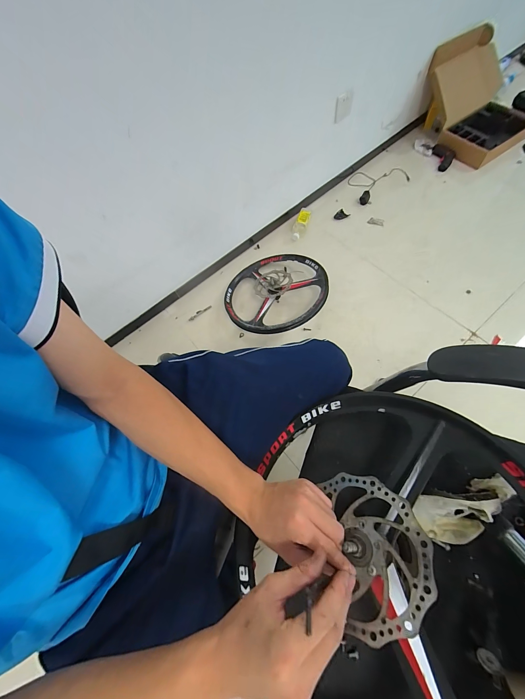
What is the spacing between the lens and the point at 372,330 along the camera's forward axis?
1004 mm

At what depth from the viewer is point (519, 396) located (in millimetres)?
865

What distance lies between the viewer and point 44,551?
243 millimetres

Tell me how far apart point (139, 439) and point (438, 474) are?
457 mm

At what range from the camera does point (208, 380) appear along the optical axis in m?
0.431

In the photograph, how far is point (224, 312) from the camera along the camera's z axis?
1.116 m

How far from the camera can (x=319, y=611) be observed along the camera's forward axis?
21.9cm

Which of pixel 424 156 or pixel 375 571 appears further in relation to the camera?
pixel 424 156

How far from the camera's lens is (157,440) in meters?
0.319

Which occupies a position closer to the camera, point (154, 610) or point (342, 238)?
point (154, 610)

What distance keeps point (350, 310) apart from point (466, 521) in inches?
30.70

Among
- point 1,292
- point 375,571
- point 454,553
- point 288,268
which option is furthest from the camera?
point 288,268

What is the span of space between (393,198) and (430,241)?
1.007 feet

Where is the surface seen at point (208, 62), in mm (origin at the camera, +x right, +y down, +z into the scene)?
(-95, -504, 466)

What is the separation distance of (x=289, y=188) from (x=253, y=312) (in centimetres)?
61.2

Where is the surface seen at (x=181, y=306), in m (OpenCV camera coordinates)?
(-0.350, -0.187, 1.145)

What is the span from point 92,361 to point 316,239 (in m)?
1.213

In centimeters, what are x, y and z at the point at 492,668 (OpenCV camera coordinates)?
(26.7, 37.1, 30.9)

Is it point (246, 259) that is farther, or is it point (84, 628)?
point (246, 259)

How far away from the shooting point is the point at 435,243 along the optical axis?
3.858 feet

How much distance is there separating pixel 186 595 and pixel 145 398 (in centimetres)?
27.4

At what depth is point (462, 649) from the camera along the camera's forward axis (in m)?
0.333

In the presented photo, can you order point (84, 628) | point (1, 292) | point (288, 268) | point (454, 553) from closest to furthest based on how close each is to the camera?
point (1, 292)
point (84, 628)
point (454, 553)
point (288, 268)
